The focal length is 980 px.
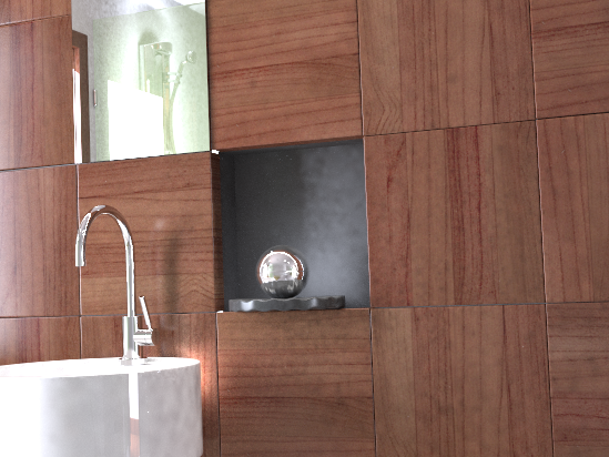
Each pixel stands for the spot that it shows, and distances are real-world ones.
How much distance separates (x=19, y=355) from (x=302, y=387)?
0.65 meters

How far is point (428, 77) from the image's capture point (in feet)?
5.85

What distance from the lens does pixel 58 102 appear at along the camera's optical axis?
208 centimetres

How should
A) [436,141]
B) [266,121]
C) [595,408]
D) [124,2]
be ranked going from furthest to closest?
[124,2] > [266,121] > [436,141] > [595,408]

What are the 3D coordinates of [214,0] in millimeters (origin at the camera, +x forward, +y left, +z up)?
(1954, 179, 454)

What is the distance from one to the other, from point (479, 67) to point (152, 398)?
31.9 inches

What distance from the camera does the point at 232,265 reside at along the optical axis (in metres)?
2.01

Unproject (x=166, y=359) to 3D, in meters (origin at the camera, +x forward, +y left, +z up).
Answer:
(1.93, 0.27, -0.26)

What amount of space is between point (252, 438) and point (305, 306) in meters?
0.30

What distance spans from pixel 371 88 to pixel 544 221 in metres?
0.40

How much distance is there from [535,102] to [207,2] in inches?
26.9

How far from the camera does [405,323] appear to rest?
178cm

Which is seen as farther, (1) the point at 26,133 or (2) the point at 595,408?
(1) the point at 26,133

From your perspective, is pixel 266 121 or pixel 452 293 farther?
pixel 266 121

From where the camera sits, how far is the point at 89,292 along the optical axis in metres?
2.03

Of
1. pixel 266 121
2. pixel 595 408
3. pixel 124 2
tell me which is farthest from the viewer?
pixel 124 2

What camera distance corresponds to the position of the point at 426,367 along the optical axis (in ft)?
5.79

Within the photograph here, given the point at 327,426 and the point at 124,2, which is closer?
the point at 327,426

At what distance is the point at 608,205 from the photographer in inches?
65.2

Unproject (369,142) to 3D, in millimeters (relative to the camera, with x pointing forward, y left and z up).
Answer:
(1820, -121, 159)

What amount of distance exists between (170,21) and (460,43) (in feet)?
1.97

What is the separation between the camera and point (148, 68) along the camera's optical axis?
200cm

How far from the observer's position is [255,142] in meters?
1.91
